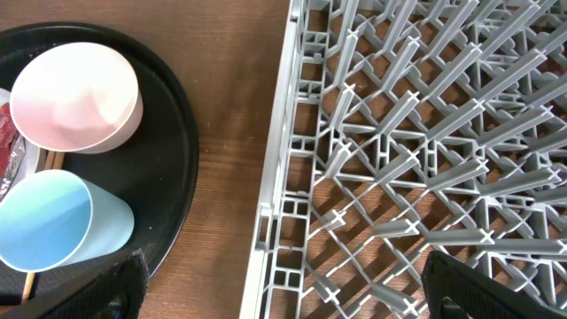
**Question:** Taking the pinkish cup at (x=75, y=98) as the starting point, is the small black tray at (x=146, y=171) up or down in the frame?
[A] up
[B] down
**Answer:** B

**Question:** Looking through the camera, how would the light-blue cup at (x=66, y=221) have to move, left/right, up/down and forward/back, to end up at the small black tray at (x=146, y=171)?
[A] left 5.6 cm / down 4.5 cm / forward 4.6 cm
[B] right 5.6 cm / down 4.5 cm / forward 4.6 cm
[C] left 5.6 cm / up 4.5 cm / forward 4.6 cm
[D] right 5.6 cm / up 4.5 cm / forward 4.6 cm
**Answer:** D

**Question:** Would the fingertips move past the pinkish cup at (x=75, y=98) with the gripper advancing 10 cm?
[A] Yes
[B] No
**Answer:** B

